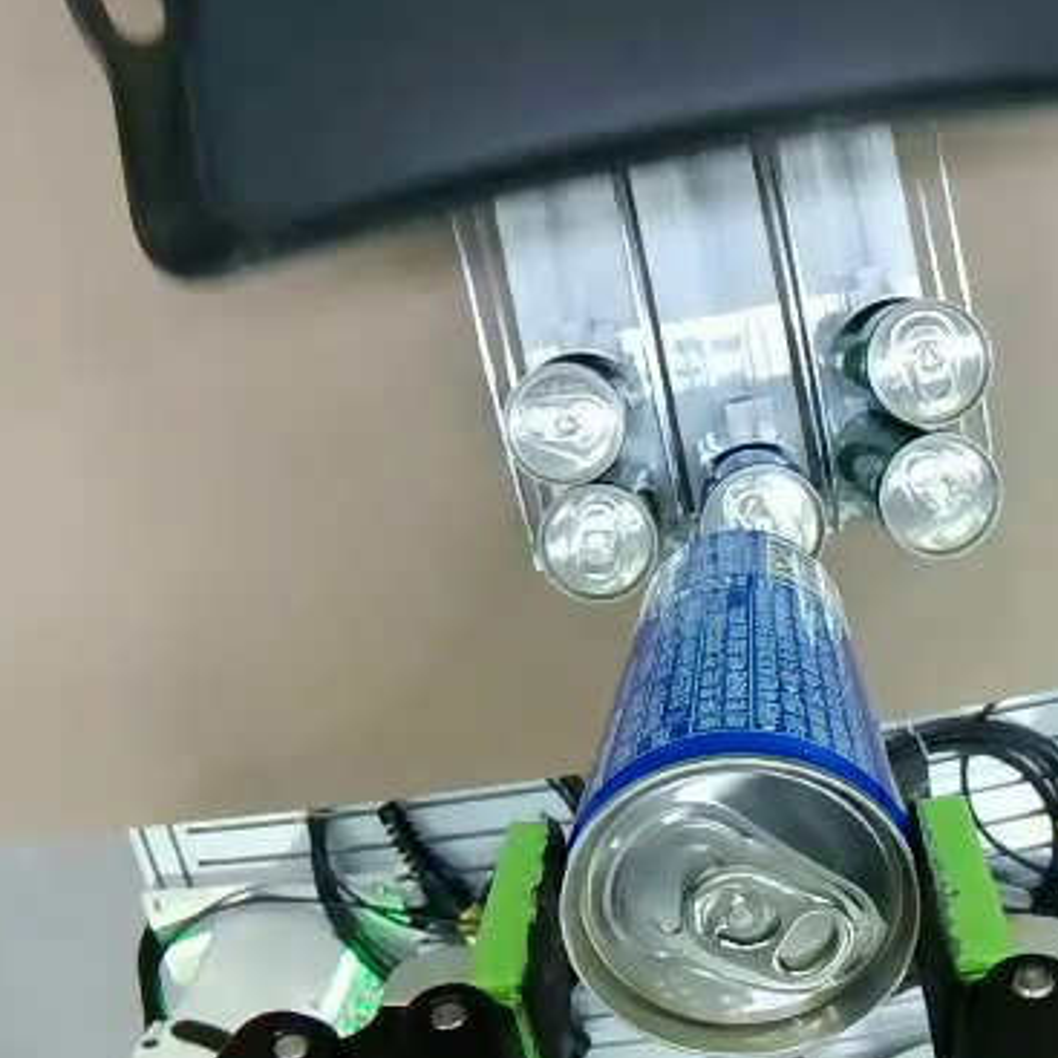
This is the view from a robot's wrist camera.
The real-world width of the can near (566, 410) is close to 0.051 m.
